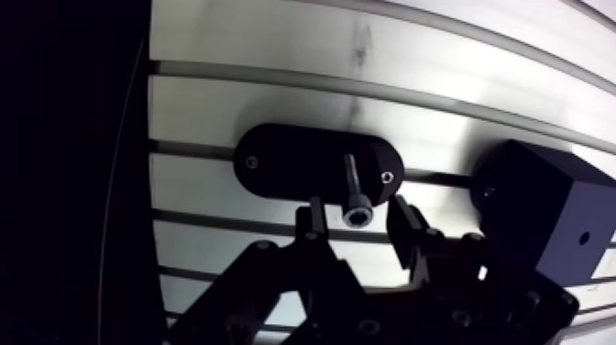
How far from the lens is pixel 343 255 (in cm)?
24.7

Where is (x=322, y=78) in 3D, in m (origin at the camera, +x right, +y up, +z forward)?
(0.016, 0.058, 0.202)

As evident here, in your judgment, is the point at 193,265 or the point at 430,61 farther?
the point at 193,265

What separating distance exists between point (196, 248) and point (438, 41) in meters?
0.211

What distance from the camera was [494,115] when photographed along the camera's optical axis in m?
0.212

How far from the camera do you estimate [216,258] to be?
245 millimetres

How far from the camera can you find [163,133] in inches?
8.14

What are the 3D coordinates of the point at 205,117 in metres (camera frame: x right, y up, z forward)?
(-0.053, 0.035, 0.204)

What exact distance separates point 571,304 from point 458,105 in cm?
15.4

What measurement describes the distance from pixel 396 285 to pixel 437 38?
7.25 inches

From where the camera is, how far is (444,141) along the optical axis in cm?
21.4

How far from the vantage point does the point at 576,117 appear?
20.6 centimetres

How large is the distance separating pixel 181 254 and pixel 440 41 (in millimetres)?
226

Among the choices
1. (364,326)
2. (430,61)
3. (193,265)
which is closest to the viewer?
(364,326)

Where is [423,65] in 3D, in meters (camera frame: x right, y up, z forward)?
(0.077, 0.066, 0.193)

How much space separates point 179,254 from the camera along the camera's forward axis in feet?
0.799

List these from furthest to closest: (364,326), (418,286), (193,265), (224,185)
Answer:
(193,265)
(224,185)
(418,286)
(364,326)

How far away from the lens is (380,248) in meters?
0.245

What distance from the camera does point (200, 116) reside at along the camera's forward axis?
0.204m

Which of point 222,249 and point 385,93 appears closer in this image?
point 385,93

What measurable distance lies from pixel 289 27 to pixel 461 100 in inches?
4.60

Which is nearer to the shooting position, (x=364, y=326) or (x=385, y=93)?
(x=364, y=326)

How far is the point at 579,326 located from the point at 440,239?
396mm
